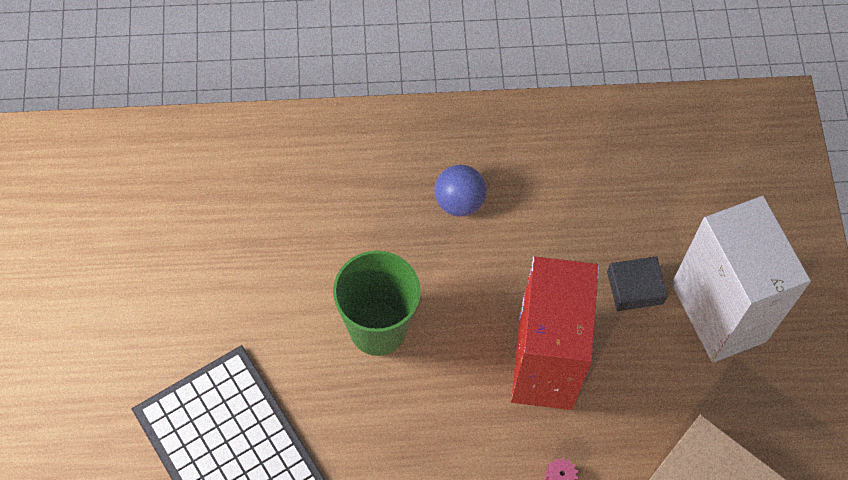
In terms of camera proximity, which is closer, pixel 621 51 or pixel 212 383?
pixel 212 383

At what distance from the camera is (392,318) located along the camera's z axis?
1433mm

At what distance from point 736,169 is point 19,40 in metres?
1.378

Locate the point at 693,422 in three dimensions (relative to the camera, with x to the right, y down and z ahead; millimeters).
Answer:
(279, 189, 1397)

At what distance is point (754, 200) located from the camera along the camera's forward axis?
1314 millimetres

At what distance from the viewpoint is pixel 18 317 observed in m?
1.430

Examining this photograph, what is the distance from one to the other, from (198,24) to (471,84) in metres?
0.494

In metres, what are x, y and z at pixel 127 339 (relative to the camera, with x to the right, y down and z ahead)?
(-0.313, 0.105, 1.422)

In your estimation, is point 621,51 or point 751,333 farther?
point 621,51

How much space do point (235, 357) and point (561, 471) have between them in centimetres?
35.4

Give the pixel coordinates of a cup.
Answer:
(377,300)

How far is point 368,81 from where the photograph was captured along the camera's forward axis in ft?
7.670

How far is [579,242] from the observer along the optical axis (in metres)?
1.479

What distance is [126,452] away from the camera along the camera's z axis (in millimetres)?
1372

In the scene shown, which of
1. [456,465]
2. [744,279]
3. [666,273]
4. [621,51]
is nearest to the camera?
[744,279]

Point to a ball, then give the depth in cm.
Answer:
(460, 190), 144.2 cm

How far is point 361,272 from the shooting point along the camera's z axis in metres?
1.375

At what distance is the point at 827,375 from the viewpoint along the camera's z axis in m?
1.421

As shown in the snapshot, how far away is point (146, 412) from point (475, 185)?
1.370 feet
